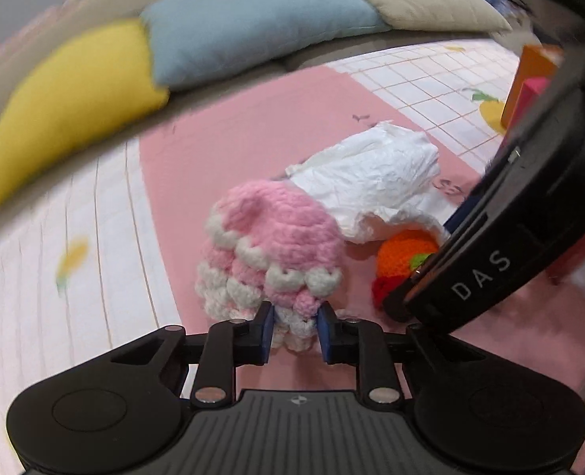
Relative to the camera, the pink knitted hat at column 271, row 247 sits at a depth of 13.4 cm.
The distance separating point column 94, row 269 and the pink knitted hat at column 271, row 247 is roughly 22.1 cm.
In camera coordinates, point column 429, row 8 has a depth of 41.0 cm.
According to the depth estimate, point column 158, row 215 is 27.2 cm from the camera.
